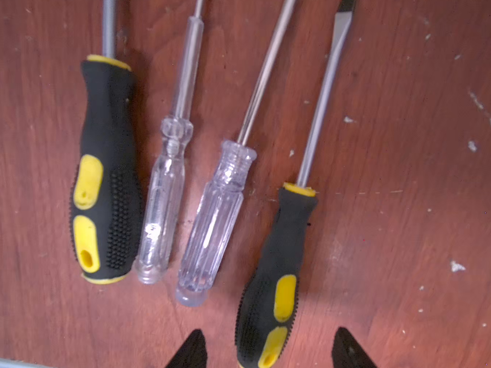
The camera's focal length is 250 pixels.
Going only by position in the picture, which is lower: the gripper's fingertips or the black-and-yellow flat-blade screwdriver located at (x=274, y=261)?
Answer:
the gripper's fingertips
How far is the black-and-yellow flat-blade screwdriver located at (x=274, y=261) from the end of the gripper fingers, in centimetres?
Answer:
2.9 cm
